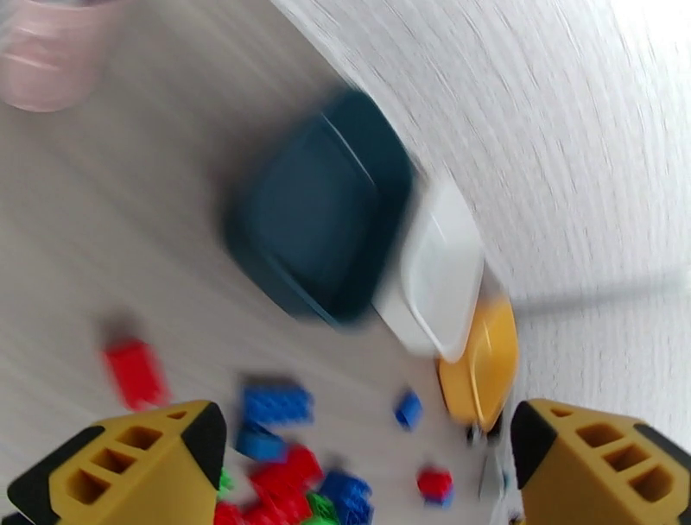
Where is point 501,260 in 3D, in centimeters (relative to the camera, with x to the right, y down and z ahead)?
(33.6, 0.6, 78.8)

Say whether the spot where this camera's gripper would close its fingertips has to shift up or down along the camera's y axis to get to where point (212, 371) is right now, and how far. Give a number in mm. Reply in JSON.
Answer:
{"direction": "down", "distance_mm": 43}

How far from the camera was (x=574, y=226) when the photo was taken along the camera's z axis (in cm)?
64.1

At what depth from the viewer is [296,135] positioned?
298 mm

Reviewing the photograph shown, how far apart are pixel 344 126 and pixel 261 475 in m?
0.375

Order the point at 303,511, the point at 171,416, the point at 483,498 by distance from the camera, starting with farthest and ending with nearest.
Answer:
the point at 483,498 → the point at 303,511 → the point at 171,416

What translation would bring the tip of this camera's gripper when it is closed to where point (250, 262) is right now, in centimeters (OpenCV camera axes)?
(-8.1, -4.4, 17.7)

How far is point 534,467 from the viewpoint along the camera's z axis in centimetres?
7.4

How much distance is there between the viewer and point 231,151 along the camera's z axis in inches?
12.29

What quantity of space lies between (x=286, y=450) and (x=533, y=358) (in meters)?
0.809

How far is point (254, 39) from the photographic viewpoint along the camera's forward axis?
1.147 feet

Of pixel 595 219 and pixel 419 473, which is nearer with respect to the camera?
pixel 419 473

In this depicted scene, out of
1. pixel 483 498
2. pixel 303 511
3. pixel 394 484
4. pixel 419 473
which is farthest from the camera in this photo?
pixel 483 498

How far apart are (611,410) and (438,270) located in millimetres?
626

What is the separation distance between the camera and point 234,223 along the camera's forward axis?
255mm

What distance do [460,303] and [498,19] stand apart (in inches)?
15.99

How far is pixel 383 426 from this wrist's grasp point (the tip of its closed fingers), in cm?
37.3

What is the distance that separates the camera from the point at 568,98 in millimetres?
425

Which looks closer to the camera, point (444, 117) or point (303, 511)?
point (303, 511)

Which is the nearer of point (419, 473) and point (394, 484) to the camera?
point (394, 484)

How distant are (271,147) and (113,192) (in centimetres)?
17.7

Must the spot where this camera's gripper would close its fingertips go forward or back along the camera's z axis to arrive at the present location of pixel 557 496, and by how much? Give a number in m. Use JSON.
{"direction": "back", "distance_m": 0.031}

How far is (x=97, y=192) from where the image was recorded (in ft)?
0.677

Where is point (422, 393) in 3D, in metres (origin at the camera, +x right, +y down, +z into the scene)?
(0.101, 0.202, 0.508)

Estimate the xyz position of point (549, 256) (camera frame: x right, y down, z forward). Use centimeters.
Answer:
(44.3, -0.2, 74.0)

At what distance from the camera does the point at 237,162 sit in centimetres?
31.7

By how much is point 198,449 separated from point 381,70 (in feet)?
1.689
